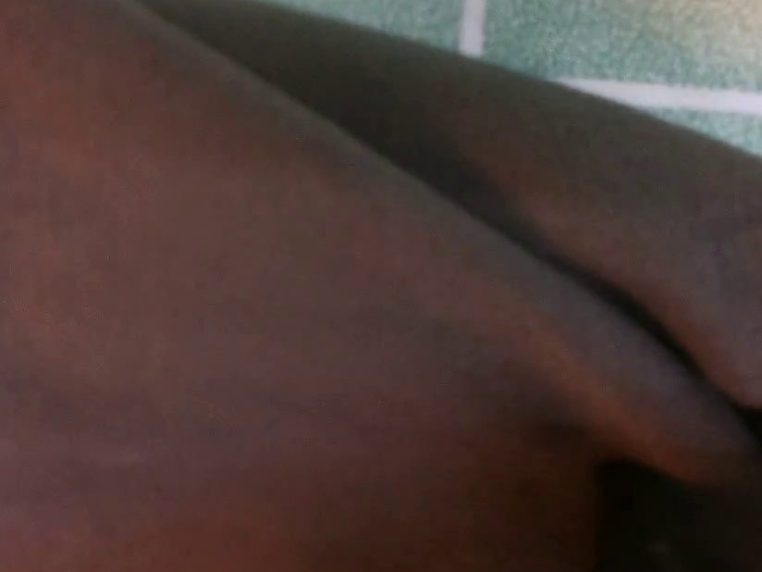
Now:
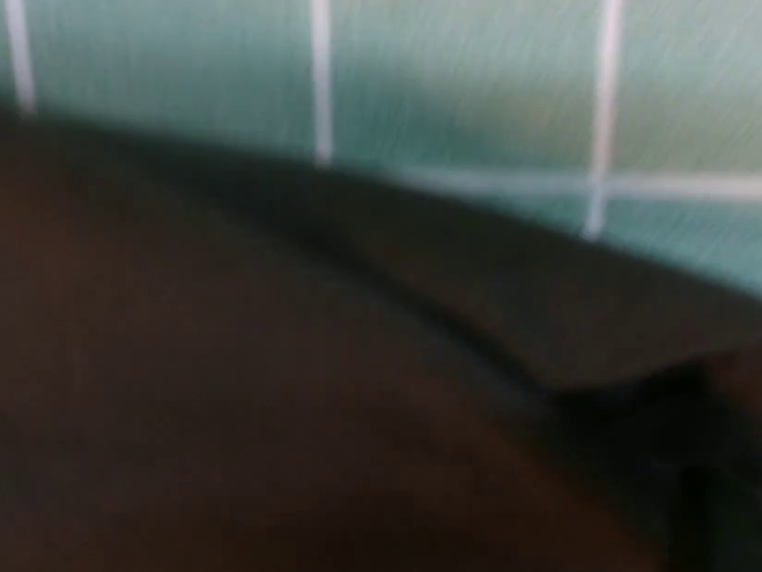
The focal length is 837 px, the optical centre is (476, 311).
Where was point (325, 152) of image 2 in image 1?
[472, 52]
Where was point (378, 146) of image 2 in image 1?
[543, 44]
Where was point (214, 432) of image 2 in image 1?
[309, 398]
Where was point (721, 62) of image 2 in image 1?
out of view
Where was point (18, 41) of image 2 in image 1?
out of view
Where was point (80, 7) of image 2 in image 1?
out of view
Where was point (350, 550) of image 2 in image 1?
[464, 547]
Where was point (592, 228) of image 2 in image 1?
out of view
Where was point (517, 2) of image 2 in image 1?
out of view
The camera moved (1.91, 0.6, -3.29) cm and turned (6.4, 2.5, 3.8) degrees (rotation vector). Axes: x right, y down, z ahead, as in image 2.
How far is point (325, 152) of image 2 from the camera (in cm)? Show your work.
Match in image 1: (472, 52)
Lens distortion: small
Corrected for the turn = (472, 52) rotated by (-6.4, -2.5, -3.8) degrees = (422, 153)
Parallax in x = 422 − 325 = 97 px
Pixels from centre = 422 − 476 = -54 px
Depth = (focal length × move right − pixels from centre × move ahead) ÷ parallax = (837 × 1.91 − (-54) × (-3.29)) ÷ 97 = (1598.67 − 177.66) ÷ 97 = 1421.01 ÷ 97 = 14.6 cm
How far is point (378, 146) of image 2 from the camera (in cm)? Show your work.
Match in image 1: (543, 44)
Lens distortion: small
Corrected for the turn = (543, 44) rotated by (-6.4, -2.5, -3.8) degrees = (491, 142)
Parallax in x = 491 − 378 = 113 px
Pixels from centre = 491 − 476 = 15 px
Depth = (focal length × move right − pixels from centre × move ahead) ÷ parallax = (837 × 1.91 − 15 × (-3.29)) ÷ 113 = (1598.67 − (-49.35)) ÷ 113 = 1648.02 ÷ 113 = 14.6 cm
